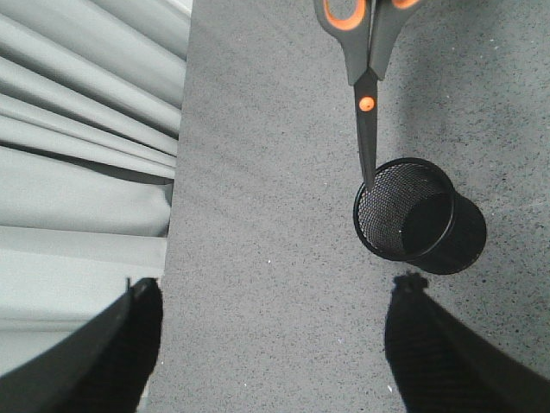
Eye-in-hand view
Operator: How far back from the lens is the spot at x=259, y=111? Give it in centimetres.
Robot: 66.2 centimetres, roughly.
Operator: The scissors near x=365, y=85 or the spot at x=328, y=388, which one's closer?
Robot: The scissors near x=365, y=85 is nearer the lens.
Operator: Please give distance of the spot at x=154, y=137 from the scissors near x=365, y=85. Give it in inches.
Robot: Around 22.8 inches.
